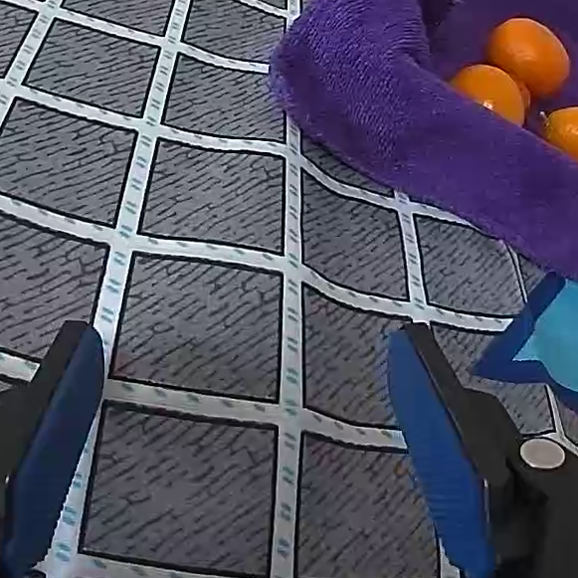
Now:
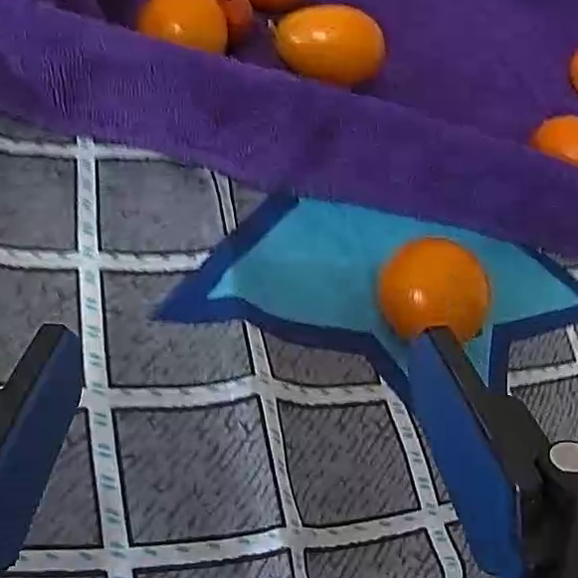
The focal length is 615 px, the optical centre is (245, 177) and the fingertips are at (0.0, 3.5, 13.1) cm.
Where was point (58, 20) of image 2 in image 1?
[419, 77]
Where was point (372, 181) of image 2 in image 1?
out of view
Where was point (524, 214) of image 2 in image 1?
out of view
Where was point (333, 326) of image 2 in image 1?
out of view
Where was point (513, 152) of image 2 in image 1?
out of view
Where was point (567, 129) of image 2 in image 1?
out of view
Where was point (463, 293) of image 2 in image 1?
out of view
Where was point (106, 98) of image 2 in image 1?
[435, 160]
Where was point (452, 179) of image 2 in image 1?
out of view
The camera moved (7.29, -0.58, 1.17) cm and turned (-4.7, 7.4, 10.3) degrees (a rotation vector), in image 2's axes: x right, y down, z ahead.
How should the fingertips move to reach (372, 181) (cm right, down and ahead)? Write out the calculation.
Same point in image 1: out of view, so can't triangulate
Depth ≈ 19.3 cm
Right of the camera = (x − centre x) × depth ÷ focal length = (372 − 245) × 19.3 ÷ 615 = 4.0 cm
Down from the camera = (y − centre y) × depth ÷ focal length = (181 − 177) × 19.3 ÷ 615 = 0.1 cm
From the fingertips = (right, down, depth) − fingertips = (4.0, 0.1, 19.3) − (0.0, 3.5, 13.1) = (4.0, -3.4, 6.2) cm
If I closed now, would that point be between the fingertips? no
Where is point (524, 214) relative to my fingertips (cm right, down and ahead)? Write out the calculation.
Same point in image 1: out of view, so can't triangulate
Depth ≈ 20.6 cm
Right of the camera ≈ 10.1 cm
Down from the camera ≈ 1.3 cm
From the fingertips = (right, down, depth) − fingertips = (10.1, 1.3, 20.6) − (0.0, 3.5, 13.1) = (10.1, -2.2, 7.5) cm
If I closed now, would that point be between the fingertips? no
